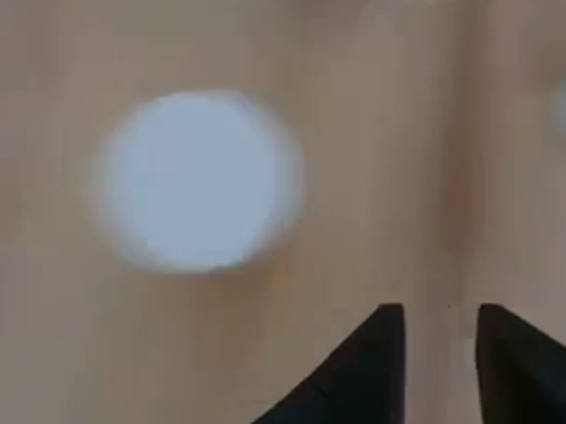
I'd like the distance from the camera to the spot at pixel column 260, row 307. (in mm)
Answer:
About 355 millimeters.
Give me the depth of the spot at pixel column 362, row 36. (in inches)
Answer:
Estimated at 15.0 inches.
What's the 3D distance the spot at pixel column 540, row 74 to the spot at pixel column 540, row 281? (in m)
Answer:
Best guess: 0.133 meters.
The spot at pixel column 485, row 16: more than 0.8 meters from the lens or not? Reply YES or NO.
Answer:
NO
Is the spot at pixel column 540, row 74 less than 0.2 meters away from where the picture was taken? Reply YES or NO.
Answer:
NO
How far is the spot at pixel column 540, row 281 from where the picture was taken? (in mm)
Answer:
I'd say 353 millimeters.
